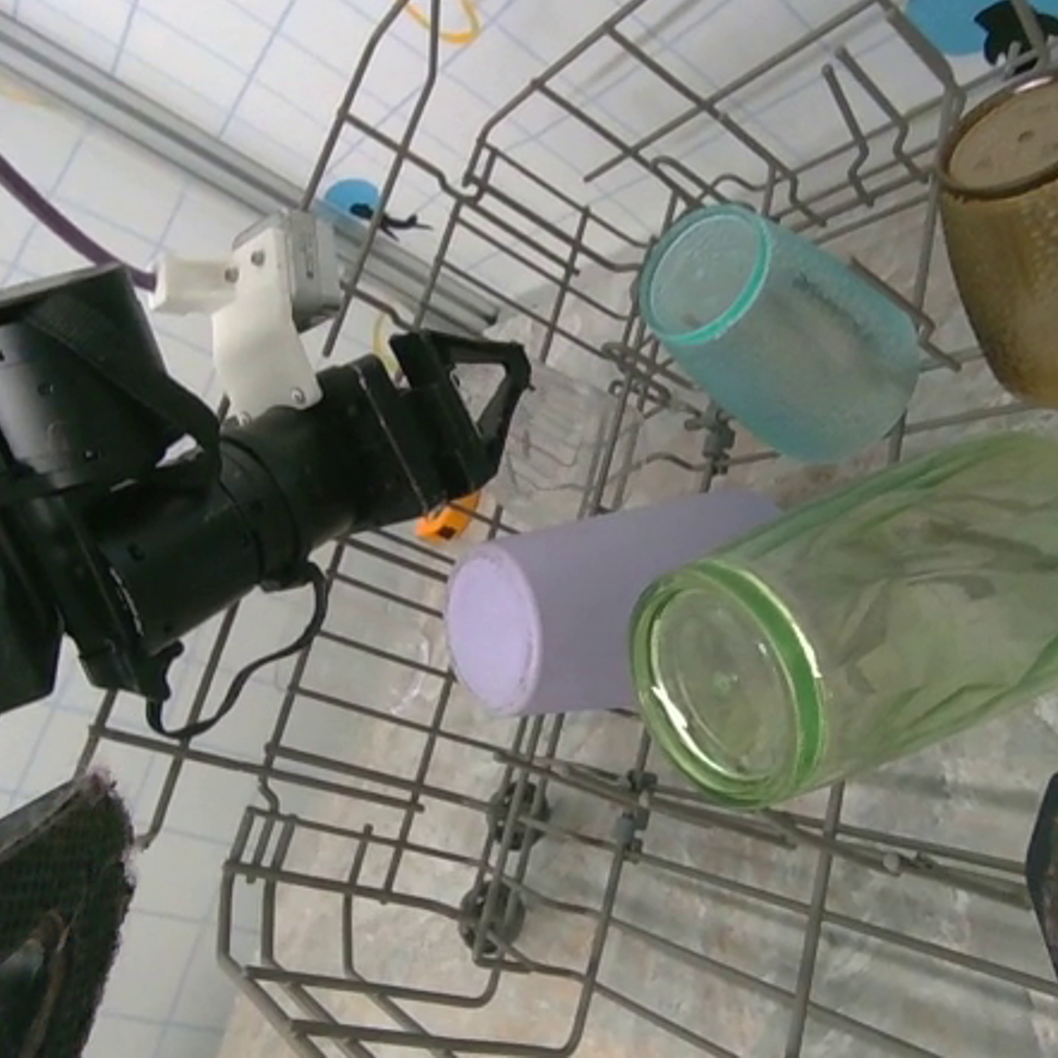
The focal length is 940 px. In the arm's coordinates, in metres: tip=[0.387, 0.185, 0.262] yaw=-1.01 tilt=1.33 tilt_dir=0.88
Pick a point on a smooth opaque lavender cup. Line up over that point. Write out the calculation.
Smooth opaque lavender cup: pixel (542, 602)
Where the gripper would land: right of the image
Error right in the image ≈ -0.132 m
Error up in the image ≈ 0.137 m
Image right, in the arm's axes = (cos(yaw), sin(yaw)) = (cos(-1.01), sin(-1.01)) = (0.532, -0.847)
Image up, in the arm's axes = (-sin(yaw), cos(yaw)) = (0.847, 0.532)
Move = error right × image right + error up × image up = -0.132 × (0.532, -0.847) + 0.137 × (0.847, 0.532) = (0.046, 0.185) m
New position = tip + move = (0.387, 0.185) + (0.046, 0.185) = (0.433, 0.370) m
Length of the move = √(0.046² + 0.185²) = 0.191 m
Lined up before moving (within 0.02 m)? 0.191 ≥ 0.02, so no
